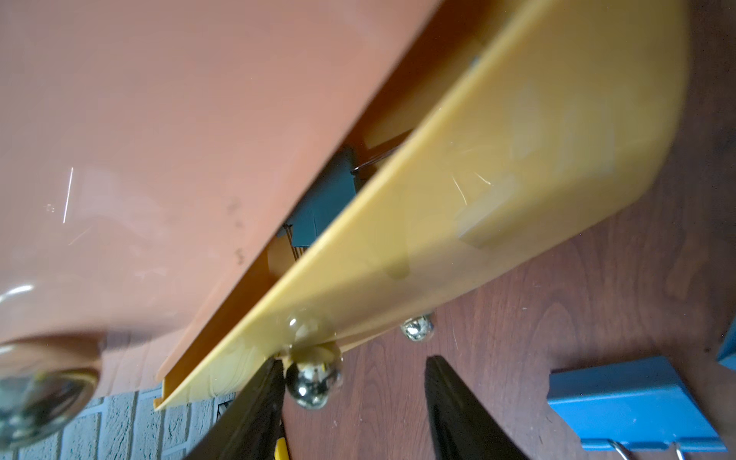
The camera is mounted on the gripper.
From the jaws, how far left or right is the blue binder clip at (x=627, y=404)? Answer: Right 12.0 centimeters
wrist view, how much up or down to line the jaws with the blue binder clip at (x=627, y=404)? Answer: Down 3.0 centimeters
